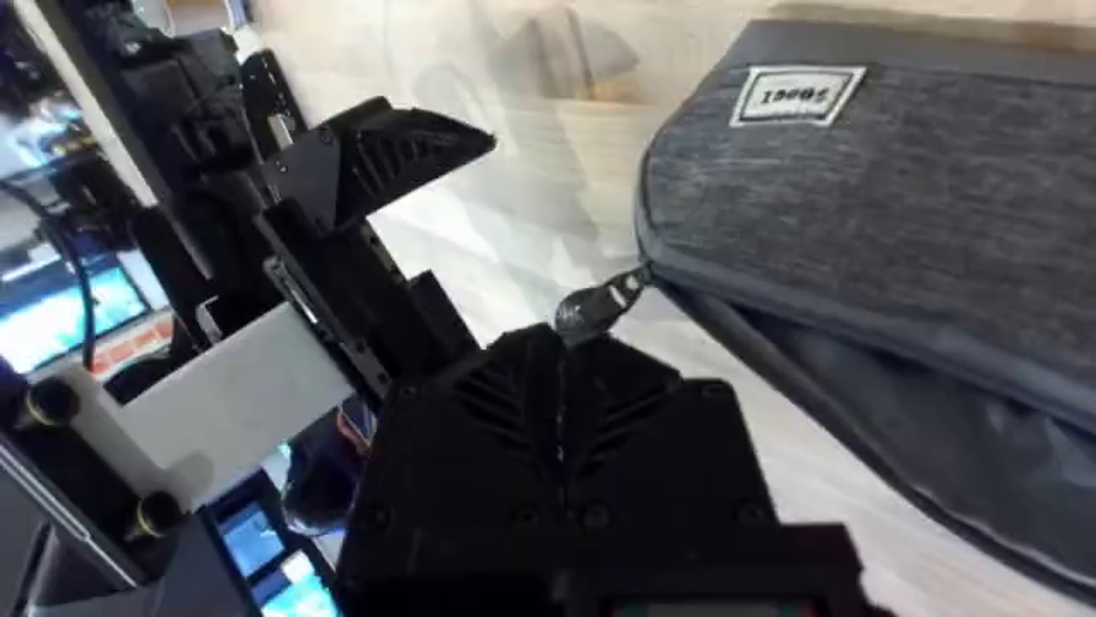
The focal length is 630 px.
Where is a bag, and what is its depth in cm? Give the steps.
Position in the image: (865, 211)
Edges: (837, 435), (1036, 54)
Size in pixels = sqrt((1036 - 837)^2 + (435 - 54)^2) = 430 px
True size: about 11.3 cm
Distance from the camera = focal length * true size / size in pixels = 630 * 11.3 / 430 = 16.6 cm
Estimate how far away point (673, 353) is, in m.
0.384
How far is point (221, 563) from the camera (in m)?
3.208
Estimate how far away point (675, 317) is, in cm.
36.5
